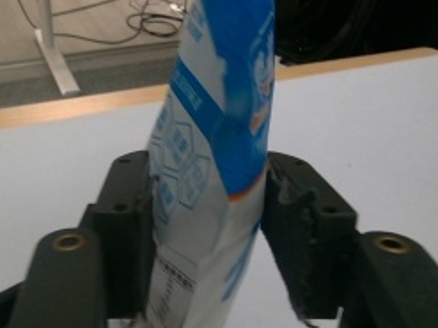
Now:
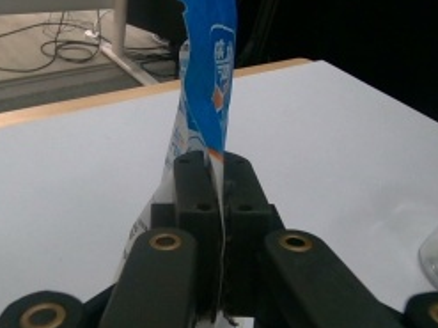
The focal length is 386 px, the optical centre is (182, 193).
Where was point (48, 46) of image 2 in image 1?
[134, 19]
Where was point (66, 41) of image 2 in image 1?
[151, 14]
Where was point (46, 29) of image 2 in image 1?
[133, 1]
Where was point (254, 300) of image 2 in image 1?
on the gripper
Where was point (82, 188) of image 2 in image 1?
hidden
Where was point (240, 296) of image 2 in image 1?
on the gripper
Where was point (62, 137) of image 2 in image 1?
hidden
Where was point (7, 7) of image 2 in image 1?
out of view
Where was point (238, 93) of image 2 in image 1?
[365, 85]
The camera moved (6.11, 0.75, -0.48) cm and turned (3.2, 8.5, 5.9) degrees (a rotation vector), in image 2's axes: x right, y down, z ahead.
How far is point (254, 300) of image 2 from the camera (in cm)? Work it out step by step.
Match in image 1: it moves with the camera, so can't triangulate
Depth ≈ 8.7 cm
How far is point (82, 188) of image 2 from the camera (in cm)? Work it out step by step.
Match in image 1: hidden, so can't triangulate
Depth ≈ 30.3 cm
